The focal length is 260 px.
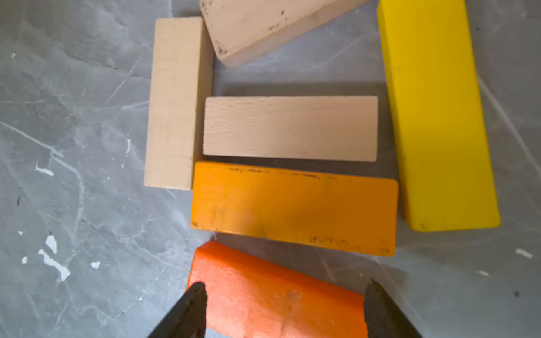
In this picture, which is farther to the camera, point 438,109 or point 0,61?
point 0,61

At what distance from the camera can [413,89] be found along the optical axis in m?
0.101

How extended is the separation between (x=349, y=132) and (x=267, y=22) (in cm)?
5.9

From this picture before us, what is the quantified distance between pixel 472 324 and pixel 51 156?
228 millimetres

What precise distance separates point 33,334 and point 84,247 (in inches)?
2.23

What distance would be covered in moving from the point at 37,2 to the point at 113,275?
0.527 feet

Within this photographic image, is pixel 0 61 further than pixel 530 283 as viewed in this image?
Yes

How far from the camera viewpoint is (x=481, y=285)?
111mm

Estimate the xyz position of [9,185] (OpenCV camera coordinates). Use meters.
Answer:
(-0.157, 0.009, 0.165)

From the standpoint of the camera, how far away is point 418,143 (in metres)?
0.101

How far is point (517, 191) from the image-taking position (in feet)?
0.353

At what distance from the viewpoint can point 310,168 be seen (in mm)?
128

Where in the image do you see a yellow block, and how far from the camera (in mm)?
(435, 102), 99 mm

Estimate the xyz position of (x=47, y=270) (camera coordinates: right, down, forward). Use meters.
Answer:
(-0.127, 0.053, 0.159)

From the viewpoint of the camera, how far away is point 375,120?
108 mm

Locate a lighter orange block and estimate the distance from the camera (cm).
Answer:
(295, 209), 11.5 cm

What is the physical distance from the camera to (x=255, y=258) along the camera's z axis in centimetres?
12.8

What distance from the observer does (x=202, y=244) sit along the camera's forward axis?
0.138 metres

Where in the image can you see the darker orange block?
[282, 309]
